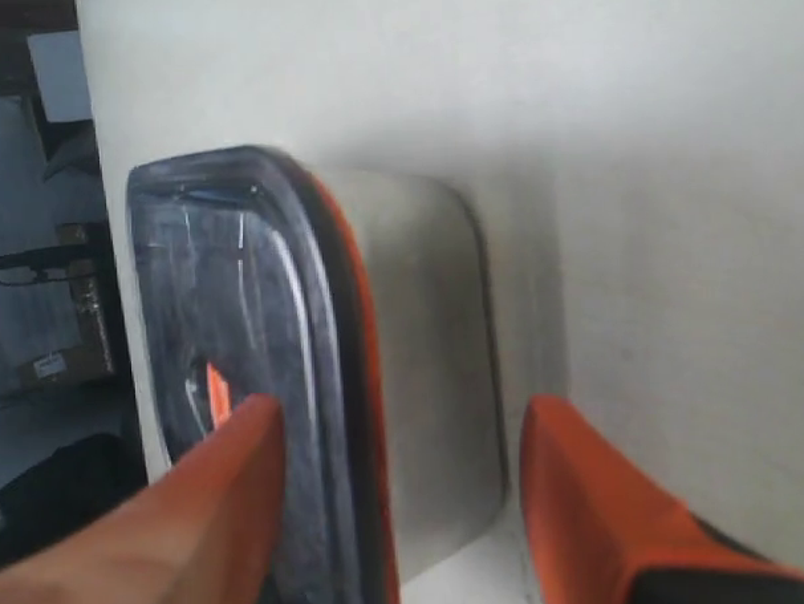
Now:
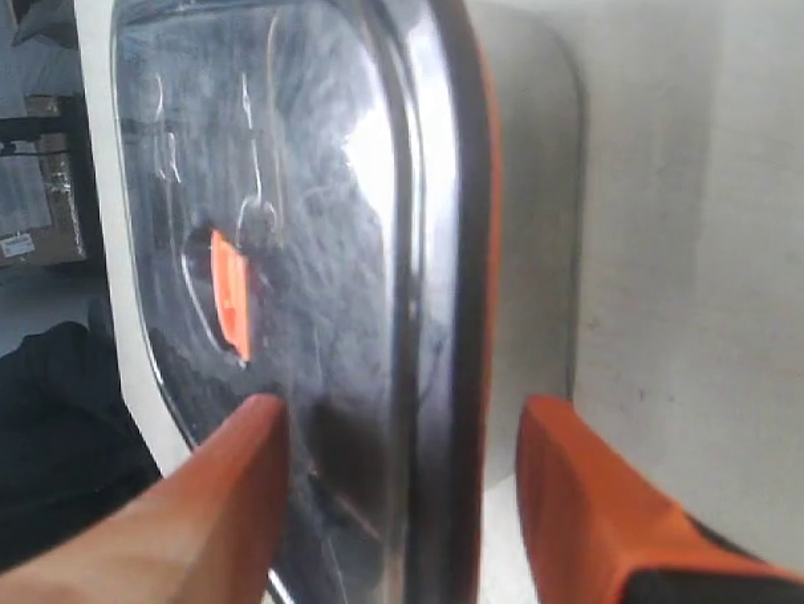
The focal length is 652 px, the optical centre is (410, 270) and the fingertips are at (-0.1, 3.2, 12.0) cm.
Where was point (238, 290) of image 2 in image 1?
[225, 407]
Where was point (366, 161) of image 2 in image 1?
[290, 318]
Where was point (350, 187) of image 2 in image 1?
[283, 334]
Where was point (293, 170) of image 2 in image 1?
[250, 321]
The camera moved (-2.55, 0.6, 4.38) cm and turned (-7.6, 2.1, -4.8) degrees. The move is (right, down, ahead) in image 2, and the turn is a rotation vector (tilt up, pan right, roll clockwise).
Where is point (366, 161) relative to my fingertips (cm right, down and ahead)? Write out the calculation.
Same point in image 1: (290, 318)
Lens distortion: small
Without the rotation = (290, 318) rotated by (7.6, -2.1, 4.8) degrees = (265, 220)
Disparity in x = 265 - 366 = -101 px
Pixels from centre = 265 - 410 = -145 px
Depth = (focal length * move right - pixels from centre * move ahead) / disparity = (652 * (-2.55) - (-145) * 4.38) / (-101) = (-1662.6 - (-635.1)) / (-101) = -1027.5 / (-101) = 10.2 cm
Right of the camera = (x - centre x) * depth / focal length = (366 - 410) * 10.2 / 652 = -0.7 cm
Down from the camera = (y - centre y) * depth / focal length = (161 - 270) * 10.2 / 652 = -1.7 cm
Offset = (right, down, depth) - fingertips = (-0.7, -1.7, 10.2) - (-0.1, 3.2, 12.0) = (-0.6, -4.9, -1.8) cm
Between the fingers? no
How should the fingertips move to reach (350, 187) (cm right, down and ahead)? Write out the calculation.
Same point in image 1: (283, 334)
Lens distortion: small
Without the rotation = (283, 334) rotated by (7.6, -2.1, 4.8) degrees = (257, 236)
Disparity in x = 257 - 350 = -93 px
Pixels from centre = 257 - 410 = -153 px
Depth = (focal length * move right - pixels from centre * move ahead) / disparity = (652 * (-2.55) - (-153) * 4.38) / (-93) = (-1662.6 - (-670.14)) / (-93) = -992.46 / (-93) = 10.7 cm
Right of the camera = (x - centre x) * depth / focal length = (350 - 410) * 10.7 / 652 = -1.0 cm
Down from the camera = (y - centre y) * depth / focal length = (187 - 270) * 10.7 / 652 = -1.4 cm
Offset = (right, down, depth) - fingertips = (-1.0, -1.4, 10.7) - (-0.1, 3.2, 12.0) = (-0.9, -4.6, -1.3) cm
Between the fingers? no
